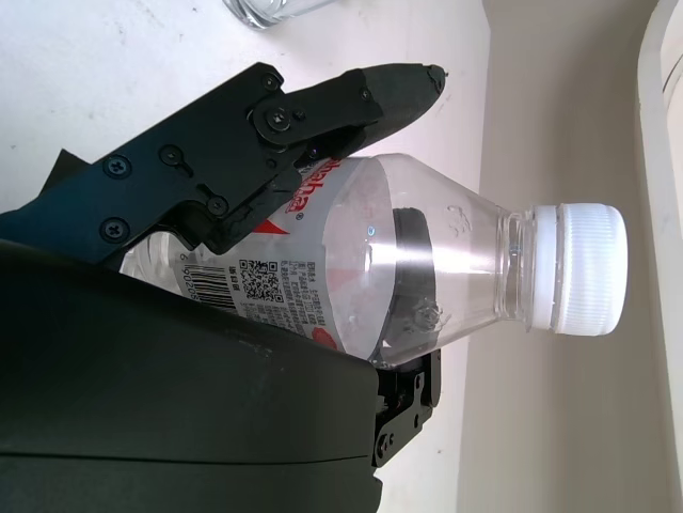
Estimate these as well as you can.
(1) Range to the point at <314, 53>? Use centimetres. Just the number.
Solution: 32.8
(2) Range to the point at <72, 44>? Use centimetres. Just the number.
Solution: 17.8
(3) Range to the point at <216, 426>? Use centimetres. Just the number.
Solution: 6.1
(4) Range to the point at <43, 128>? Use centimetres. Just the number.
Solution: 17.0
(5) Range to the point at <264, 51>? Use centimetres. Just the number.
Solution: 28.1
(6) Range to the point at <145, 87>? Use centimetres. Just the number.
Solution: 20.8
